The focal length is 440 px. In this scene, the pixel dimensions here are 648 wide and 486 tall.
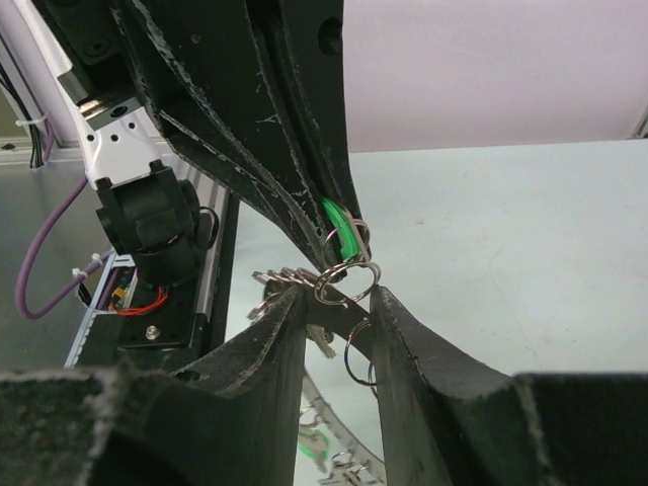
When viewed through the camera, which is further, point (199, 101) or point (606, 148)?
point (606, 148)

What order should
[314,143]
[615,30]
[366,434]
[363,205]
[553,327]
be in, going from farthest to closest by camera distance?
[615,30]
[363,205]
[553,327]
[366,434]
[314,143]

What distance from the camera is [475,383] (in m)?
0.07

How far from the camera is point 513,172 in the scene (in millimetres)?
642

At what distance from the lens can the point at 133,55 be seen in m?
0.10

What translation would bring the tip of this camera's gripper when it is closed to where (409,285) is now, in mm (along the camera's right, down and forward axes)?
(93, 30, 346)

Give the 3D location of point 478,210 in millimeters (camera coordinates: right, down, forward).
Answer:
(210, -45, 585)

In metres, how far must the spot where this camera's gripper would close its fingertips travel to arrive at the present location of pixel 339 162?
0.05

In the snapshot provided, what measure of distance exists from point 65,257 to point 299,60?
0.54m

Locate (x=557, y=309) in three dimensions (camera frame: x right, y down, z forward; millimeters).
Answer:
(255, 72, 464)

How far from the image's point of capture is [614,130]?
76.3 centimetres

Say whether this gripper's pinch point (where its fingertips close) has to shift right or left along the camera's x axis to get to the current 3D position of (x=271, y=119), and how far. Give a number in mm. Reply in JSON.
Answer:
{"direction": "left", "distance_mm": 18}

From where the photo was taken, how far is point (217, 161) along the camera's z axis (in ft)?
0.48

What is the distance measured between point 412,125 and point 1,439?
0.76 m

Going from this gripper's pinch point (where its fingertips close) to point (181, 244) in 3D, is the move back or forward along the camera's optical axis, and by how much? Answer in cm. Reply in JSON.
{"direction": "forward", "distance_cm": 30.9}

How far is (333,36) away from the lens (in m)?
0.11

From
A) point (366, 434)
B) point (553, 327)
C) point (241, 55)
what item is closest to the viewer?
point (241, 55)

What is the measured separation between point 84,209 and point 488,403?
0.67 meters

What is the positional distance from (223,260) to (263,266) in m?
0.05

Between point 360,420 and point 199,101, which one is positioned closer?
point 199,101

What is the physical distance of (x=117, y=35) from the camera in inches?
4.02

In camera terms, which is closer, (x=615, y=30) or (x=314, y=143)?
(x=314, y=143)

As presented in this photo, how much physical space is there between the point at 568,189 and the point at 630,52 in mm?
266

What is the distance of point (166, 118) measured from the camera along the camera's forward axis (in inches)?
5.18

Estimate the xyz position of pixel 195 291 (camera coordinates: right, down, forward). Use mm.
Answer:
(-141, 53, 485)

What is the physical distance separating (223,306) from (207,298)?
2.0 centimetres

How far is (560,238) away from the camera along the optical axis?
54.2 cm
